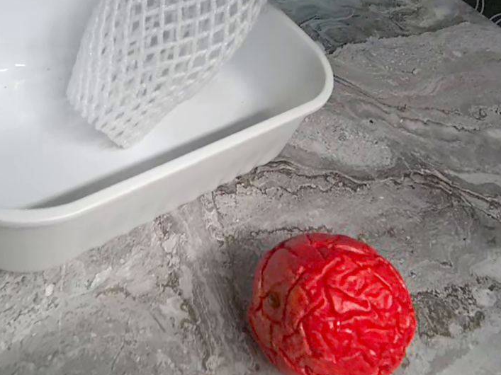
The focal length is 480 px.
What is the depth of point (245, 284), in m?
0.263
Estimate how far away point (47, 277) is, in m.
0.236
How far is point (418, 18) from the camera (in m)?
0.538
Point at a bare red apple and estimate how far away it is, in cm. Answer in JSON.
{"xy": [330, 313], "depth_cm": 19.5}
